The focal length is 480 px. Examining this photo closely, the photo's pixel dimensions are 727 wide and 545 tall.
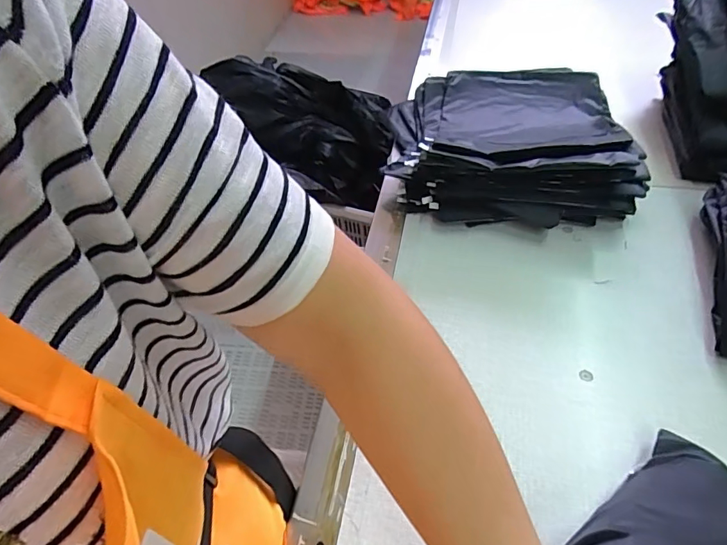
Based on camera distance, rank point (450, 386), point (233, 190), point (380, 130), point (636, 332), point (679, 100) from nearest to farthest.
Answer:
point (233, 190), point (450, 386), point (636, 332), point (679, 100), point (380, 130)

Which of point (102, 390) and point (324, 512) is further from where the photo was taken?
point (324, 512)

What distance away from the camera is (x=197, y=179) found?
0.197 m

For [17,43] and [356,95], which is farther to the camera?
[356,95]

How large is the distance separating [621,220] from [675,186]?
135 mm

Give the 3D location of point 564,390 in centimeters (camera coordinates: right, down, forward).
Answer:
(22.0, 12.9, 52.4)

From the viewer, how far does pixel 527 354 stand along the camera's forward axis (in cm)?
55.8

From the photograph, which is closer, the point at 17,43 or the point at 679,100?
the point at 17,43

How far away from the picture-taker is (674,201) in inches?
28.46

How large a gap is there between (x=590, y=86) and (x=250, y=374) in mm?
769

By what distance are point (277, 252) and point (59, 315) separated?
0.289ft

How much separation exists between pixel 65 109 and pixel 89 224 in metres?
0.042

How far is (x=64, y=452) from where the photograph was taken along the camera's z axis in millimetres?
171

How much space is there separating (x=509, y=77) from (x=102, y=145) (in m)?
0.882

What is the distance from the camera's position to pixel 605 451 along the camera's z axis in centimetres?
47.2

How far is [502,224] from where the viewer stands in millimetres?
692

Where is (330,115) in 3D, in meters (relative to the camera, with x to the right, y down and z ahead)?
(-0.117, -0.561, 1.714)

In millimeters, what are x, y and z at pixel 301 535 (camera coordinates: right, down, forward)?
(-58, 244, 444)

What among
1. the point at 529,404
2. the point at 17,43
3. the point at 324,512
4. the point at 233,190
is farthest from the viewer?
the point at 529,404

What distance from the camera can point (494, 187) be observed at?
0.670 meters

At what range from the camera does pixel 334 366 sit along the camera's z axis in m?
0.259

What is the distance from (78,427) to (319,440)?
0.356 m

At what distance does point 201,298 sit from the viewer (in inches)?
8.87
